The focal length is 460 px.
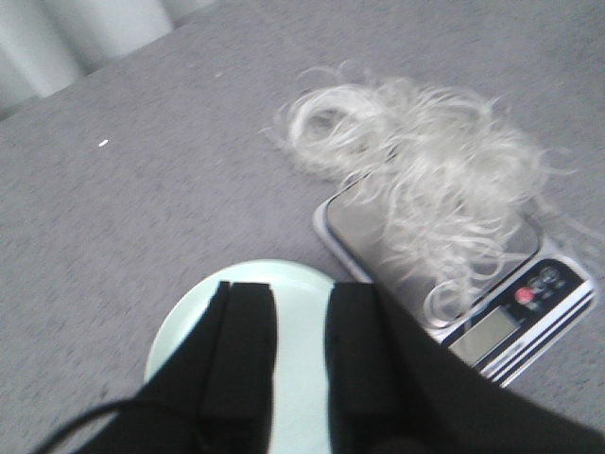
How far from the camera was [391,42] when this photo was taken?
0.53 metres

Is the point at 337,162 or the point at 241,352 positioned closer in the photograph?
the point at 241,352

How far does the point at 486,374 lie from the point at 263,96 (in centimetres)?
34.6

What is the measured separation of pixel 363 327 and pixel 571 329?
356 millimetres

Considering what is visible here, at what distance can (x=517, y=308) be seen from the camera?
36.6cm

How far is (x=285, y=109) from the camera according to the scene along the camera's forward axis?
1.646 ft

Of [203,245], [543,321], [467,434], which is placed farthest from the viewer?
[203,245]

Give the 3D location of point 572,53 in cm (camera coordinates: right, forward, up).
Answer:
(29.1, 50.5, 16.5)

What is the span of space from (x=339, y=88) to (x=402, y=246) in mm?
169

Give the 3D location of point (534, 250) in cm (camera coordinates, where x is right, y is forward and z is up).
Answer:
(18.6, 37.5, -3.5)

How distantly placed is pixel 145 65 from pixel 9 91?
0.15m

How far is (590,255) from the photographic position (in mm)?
403

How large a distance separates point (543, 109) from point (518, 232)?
0.541ft

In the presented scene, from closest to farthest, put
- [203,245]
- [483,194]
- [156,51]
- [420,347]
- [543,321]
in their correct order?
[420,347]
[543,321]
[483,194]
[203,245]
[156,51]

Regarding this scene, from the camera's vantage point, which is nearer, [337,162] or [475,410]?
[475,410]

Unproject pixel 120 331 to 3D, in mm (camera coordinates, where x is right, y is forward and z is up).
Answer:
(-157, 401, -108)

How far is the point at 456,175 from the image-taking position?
0.39m

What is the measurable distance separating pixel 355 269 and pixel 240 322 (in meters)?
0.30

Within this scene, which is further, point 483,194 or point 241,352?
point 483,194

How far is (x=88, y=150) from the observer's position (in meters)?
0.49

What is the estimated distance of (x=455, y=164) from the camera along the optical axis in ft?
1.28

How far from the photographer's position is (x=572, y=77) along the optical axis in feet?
1.61

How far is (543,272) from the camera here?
37.8 centimetres
